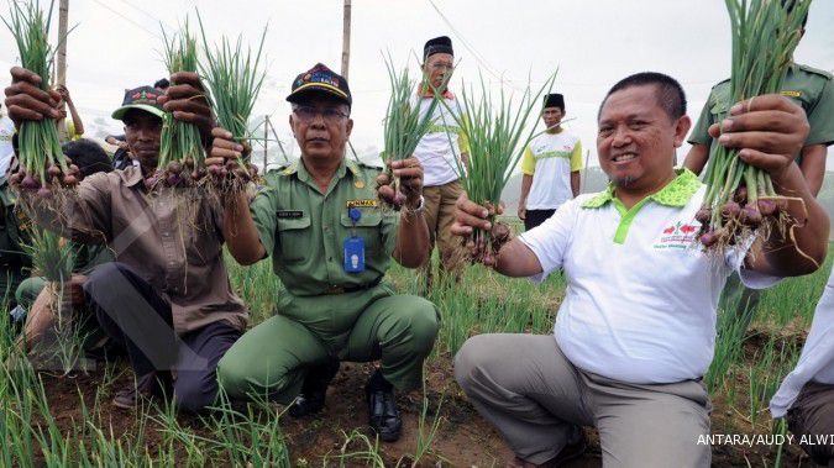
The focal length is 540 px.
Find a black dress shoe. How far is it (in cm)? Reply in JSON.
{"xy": [383, 410], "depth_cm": 152.1}
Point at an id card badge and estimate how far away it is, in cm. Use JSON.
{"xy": [353, 246], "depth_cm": 161.5}
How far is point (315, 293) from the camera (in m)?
1.648
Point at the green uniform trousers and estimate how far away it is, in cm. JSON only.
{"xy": [331, 337], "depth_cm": 164.3}
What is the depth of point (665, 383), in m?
1.224
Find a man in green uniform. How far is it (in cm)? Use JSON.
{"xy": [329, 264], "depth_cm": 162.9}
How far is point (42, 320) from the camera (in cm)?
170.0
